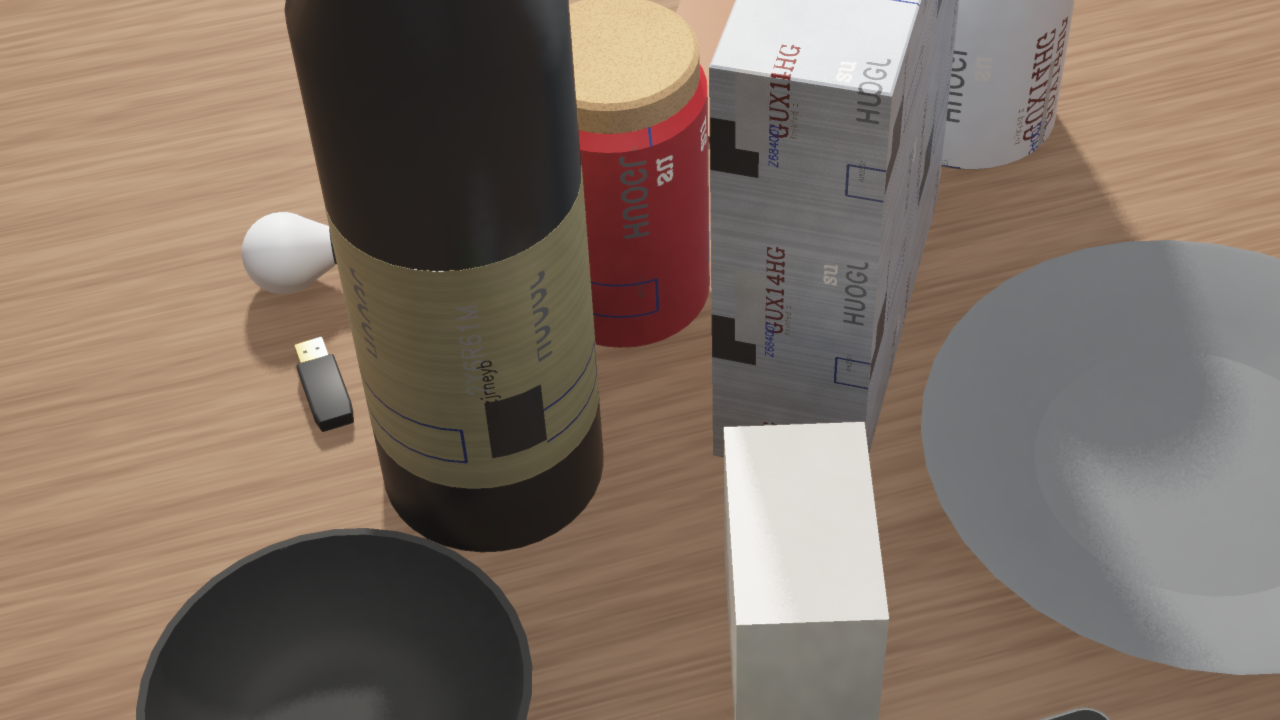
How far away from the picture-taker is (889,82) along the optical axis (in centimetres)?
62.6

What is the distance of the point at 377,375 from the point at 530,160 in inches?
4.72

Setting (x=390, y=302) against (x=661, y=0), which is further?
(x=661, y=0)

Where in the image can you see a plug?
(323, 385)

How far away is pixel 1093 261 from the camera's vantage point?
820 mm

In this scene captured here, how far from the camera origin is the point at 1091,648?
720 mm

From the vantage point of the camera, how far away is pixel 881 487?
2.533 feet

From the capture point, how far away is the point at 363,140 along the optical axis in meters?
0.605

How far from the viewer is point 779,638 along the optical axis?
648 mm

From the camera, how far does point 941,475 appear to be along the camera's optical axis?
747mm

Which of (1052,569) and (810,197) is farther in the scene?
(1052,569)

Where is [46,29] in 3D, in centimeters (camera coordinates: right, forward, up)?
(-29.4, 97.9, 16.4)

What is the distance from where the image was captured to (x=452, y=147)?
1.976 ft

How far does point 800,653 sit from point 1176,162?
1.157ft

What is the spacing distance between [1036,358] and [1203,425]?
7.0cm

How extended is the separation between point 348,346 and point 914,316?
0.239 meters

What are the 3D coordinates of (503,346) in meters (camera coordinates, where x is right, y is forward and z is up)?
(-0.047, 0.674, 0.005)

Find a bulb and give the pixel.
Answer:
(287, 252)

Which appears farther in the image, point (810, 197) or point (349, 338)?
point (349, 338)
